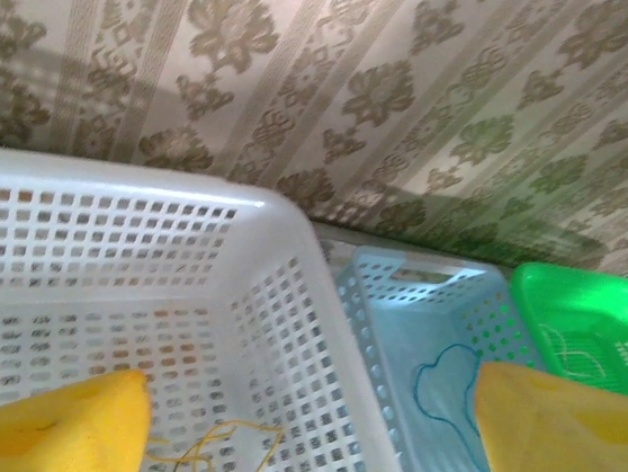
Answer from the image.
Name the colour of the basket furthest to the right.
Bright green

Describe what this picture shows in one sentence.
Two yellow gripper fingers are open above a row of white, blue and green plastic baskets with a few thin cords inside, next to a patterned wall covering.

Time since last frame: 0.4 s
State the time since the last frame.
0.4 s

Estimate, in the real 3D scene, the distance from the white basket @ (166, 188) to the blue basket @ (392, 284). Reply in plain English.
The distance is about 0.242m.

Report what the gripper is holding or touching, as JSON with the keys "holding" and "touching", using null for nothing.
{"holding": null, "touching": null}

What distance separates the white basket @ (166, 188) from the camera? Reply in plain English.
Estimated at 0.272m.

